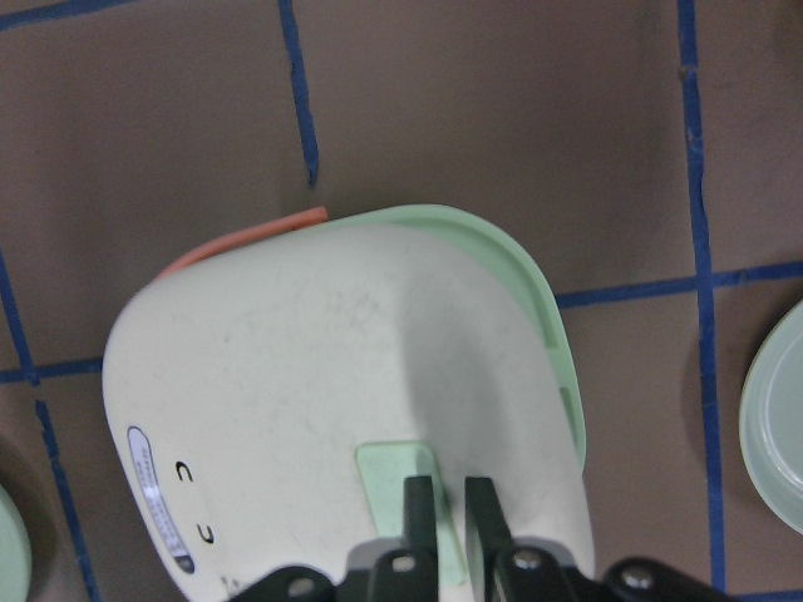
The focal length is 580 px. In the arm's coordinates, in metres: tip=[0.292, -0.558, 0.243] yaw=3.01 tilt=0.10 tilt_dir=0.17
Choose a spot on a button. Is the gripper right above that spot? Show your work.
Button: pixel (388, 477)
Spot straight below the gripper: (450, 486)
Offset right in the picture ≈ -0.020 m
Offset up in the picture ≈ -0.002 m
Picture right, in the arm's axes = (cos(yaw), sin(yaw)) = (cos(3.01), sin(3.01)) = (-0.991, 0.131)
Picture up, in the arm's axes = (-sin(yaw), cos(yaw)) = (-0.131, -0.991)
Move = offset right × picture right + offset up × picture up = -0.020 × (-0.991, 0.131) + (-0.002) × (-0.131, -0.991) = (0.020, -0.001) m
Goal = tip + move = (0.292, -0.558) + (0.020, -0.001) = (0.312, -0.559) m
Length of the move = √(0.020² + (-0.001)²) = 0.02002 m
Lined up (within 0.02 m)? 0.02002 ≥ 0.02, so no
